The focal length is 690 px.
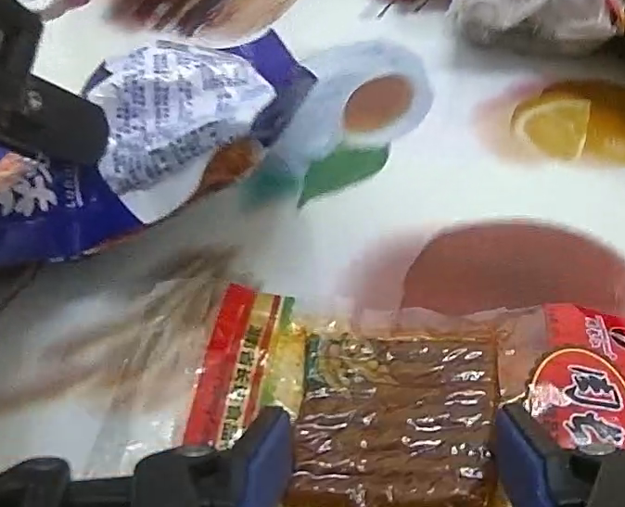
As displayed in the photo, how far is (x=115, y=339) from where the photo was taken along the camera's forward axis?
0.20 meters

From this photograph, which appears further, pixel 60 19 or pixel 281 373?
pixel 60 19

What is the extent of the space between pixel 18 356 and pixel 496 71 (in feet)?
0.75

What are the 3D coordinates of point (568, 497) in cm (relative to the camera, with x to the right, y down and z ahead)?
(3.5, 3.4, 8.6)

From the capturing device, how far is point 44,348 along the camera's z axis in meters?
0.19

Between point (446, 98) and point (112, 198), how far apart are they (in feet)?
0.50

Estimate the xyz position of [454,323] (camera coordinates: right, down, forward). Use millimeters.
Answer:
(41, 21, 198)

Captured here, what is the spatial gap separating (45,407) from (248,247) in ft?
0.27

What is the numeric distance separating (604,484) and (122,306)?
157 millimetres

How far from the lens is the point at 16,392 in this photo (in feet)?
0.59

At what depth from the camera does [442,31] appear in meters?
0.32

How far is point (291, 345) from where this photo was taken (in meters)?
0.18

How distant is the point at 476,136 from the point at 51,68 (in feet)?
0.65

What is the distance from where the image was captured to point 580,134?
0.26 metres

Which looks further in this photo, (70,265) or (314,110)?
(314,110)

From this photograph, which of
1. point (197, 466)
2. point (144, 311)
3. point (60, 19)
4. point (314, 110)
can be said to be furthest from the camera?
point (60, 19)

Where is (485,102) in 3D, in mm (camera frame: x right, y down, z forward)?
(72, -64, 279)

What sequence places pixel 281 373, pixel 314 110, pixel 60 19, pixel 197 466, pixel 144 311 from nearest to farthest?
pixel 197 466 → pixel 281 373 → pixel 144 311 → pixel 314 110 → pixel 60 19

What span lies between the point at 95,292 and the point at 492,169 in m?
0.15

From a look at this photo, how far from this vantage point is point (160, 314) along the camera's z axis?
0.20 m

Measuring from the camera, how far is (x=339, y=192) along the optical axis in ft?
0.79

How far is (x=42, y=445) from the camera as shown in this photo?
6.71 inches

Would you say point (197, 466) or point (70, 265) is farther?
point (70, 265)
